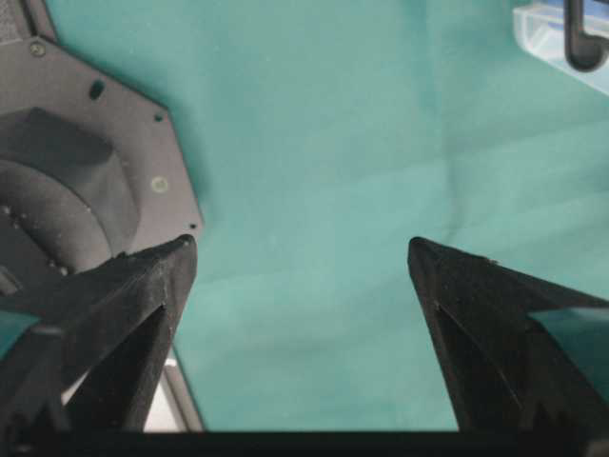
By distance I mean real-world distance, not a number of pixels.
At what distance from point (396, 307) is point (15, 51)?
1.082ft

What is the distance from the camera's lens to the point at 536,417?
0.09 metres

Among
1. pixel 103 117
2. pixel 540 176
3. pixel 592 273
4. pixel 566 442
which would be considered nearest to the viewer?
pixel 566 442

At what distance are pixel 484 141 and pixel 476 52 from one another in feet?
0.21

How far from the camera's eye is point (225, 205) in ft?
1.43

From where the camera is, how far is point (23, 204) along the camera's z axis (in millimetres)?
331

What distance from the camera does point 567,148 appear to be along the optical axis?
17.47 inches

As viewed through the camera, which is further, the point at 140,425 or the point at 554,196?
the point at 554,196

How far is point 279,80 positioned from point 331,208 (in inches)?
4.05

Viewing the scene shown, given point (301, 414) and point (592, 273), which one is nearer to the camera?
point (592, 273)

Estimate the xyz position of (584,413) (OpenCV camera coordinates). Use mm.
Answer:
(42, 27, 86)

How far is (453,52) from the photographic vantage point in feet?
1.32

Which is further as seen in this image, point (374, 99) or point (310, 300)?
point (310, 300)

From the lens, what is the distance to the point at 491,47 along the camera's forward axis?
40.3 cm

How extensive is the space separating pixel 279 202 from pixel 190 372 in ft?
0.56

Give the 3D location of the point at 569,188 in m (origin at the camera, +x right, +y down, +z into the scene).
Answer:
(0.209, -0.027, 0.459)

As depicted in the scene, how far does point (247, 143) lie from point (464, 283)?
1.014ft

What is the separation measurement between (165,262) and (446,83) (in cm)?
32.2

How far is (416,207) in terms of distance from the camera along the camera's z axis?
1.484ft

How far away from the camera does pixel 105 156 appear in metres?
0.40

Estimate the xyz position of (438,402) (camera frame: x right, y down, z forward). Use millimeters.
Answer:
(130, 161, 545)

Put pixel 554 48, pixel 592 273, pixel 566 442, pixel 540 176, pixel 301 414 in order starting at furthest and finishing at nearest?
pixel 301 414, pixel 592 273, pixel 540 176, pixel 554 48, pixel 566 442

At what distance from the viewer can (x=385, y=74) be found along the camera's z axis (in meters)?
0.40
